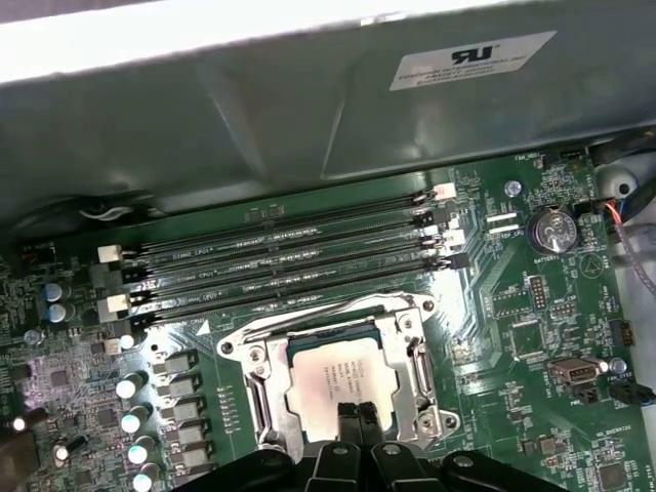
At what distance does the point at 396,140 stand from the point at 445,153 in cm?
4.7

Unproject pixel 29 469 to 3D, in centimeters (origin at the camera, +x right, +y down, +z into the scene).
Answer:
(-12.7, 9.3, 17.2)

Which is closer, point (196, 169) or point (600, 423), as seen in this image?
point (196, 169)

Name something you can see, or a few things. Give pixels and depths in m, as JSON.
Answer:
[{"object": "cpu cover", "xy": [420, 359], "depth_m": 0.183}, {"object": "green motherboard", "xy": [513, 309], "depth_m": 0.194}]

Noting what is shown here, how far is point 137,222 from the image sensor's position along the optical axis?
0.181 metres

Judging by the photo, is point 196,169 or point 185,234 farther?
point 185,234

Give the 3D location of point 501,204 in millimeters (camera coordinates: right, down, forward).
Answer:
(84, -23, 194)

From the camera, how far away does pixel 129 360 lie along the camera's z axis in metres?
0.180

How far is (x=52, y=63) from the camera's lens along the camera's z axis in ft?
0.123

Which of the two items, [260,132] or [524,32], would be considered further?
[260,132]

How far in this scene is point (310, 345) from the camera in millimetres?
179

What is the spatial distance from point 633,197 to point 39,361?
30.1 centimetres

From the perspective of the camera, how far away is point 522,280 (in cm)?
19.4

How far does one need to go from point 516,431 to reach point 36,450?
0.716ft

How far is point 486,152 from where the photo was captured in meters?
0.185

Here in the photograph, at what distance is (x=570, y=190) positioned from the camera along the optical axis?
0.647 ft

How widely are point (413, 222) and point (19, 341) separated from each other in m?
0.183

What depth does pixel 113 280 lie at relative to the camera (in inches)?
6.36
